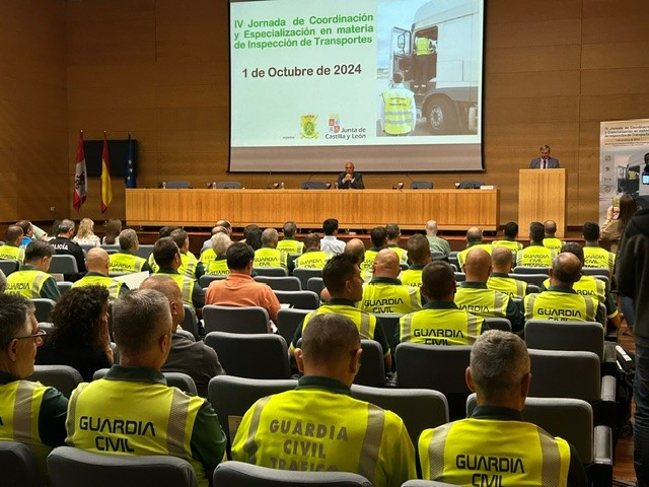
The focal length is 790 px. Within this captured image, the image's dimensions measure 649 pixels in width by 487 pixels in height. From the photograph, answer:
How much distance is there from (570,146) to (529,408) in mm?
12437

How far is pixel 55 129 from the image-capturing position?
56.1 feet

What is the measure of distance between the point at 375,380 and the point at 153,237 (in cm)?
1117

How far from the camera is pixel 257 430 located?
7.96 ft

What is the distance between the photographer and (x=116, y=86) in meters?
17.2

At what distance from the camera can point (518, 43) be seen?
14500 mm

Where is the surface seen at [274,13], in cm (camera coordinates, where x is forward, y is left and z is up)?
(1545, 98, 449)

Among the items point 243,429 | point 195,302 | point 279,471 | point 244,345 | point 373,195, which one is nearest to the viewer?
point 279,471

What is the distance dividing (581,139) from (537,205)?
93.6 inches

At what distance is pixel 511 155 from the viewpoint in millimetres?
14688

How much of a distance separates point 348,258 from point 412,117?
35.4ft

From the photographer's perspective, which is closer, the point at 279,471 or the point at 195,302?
the point at 279,471

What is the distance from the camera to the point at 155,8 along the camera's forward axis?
16828 millimetres

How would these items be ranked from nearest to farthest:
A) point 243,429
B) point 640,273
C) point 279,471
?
point 279,471 < point 243,429 < point 640,273

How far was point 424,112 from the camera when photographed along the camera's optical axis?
14.7 meters

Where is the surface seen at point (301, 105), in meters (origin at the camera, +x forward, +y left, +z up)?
(15.45, 0.45, 2.71)

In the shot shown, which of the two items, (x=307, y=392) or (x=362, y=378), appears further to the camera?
(x=362, y=378)

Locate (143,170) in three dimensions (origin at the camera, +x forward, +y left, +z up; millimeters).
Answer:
(17000, 3896, 1561)

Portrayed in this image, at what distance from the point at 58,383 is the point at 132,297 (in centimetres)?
72

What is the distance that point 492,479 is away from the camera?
2.15m

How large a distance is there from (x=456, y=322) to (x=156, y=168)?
1362 cm

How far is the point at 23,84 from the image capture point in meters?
16.1

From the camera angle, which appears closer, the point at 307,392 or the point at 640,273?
the point at 307,392
